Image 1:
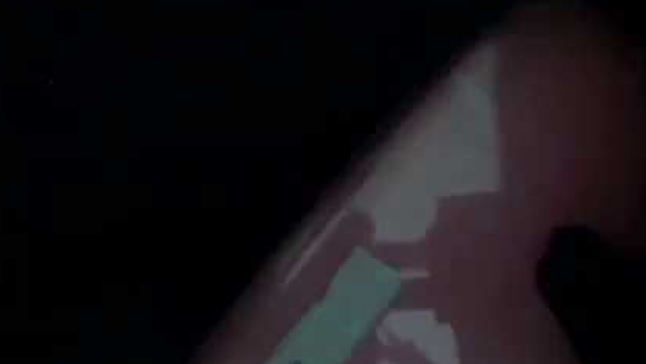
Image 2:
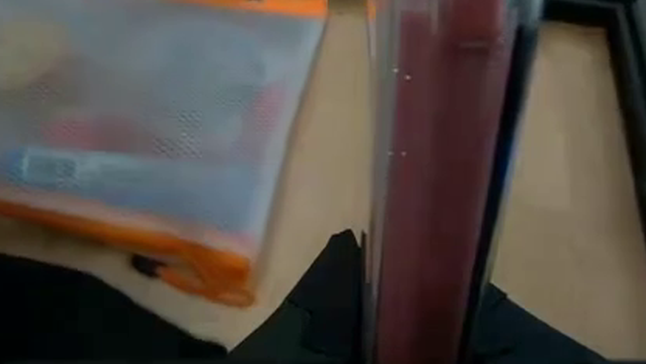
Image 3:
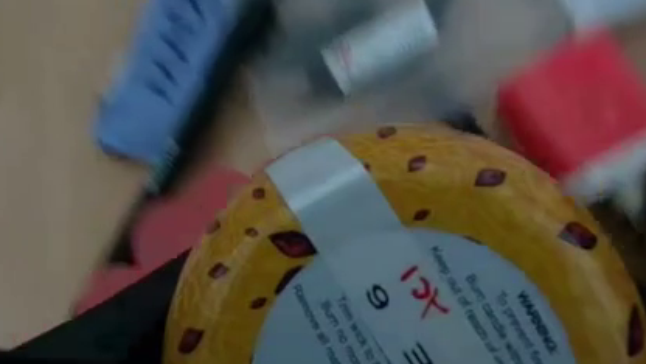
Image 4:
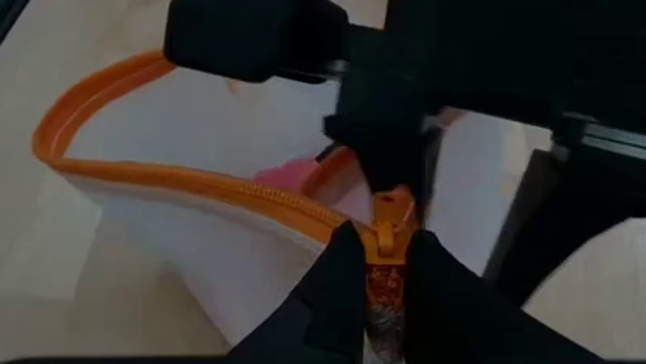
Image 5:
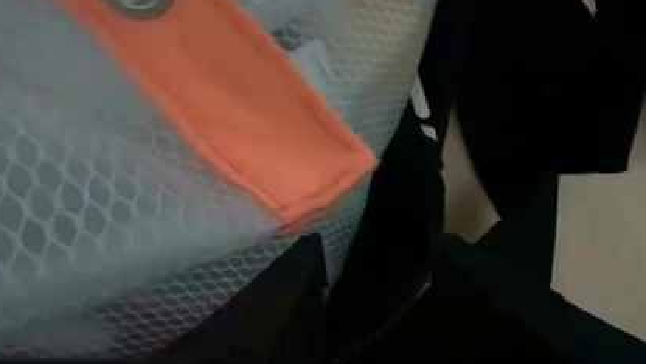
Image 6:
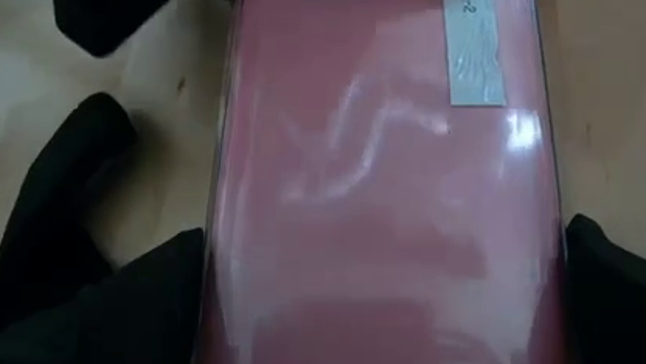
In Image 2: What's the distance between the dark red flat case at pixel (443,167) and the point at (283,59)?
34.3 cm
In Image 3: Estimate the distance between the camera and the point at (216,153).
18.4 cm
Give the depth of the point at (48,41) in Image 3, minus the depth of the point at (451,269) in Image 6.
11.2 cm
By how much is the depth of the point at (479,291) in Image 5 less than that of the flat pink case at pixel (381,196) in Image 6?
2.6 cm
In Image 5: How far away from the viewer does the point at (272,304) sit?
7.2 cm
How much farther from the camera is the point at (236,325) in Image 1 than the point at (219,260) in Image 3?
4.7 cm
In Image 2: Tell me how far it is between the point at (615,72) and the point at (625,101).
3.3 cm
